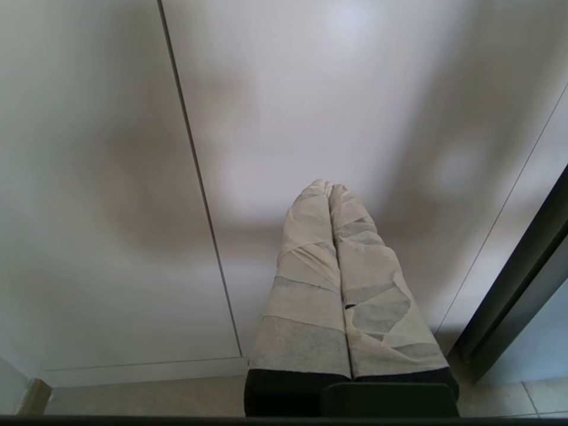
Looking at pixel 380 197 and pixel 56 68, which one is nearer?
pixel 56 68

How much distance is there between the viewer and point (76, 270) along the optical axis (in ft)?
2.068

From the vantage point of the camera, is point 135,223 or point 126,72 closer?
point 126,72

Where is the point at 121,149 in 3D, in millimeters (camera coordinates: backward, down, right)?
(-468, -76, -195)

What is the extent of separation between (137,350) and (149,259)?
1.144 feet

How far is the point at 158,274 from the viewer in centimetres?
65.6

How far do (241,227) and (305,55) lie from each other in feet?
0.900

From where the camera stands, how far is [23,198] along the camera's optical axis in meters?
0.515

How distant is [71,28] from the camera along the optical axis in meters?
0.367

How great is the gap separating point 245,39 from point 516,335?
31.05 inches

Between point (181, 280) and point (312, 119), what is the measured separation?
14.95 inches

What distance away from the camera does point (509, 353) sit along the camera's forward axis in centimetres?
84.3

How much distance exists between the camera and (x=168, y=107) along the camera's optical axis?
431 mm

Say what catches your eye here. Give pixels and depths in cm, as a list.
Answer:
- pale cabinet doors (329, 89): 42.6 cm

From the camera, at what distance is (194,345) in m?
0.858

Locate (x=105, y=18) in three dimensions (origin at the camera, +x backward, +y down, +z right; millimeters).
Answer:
(-362, -181, -166)

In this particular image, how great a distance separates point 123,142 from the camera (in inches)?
18.15

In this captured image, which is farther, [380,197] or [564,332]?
[564,332]
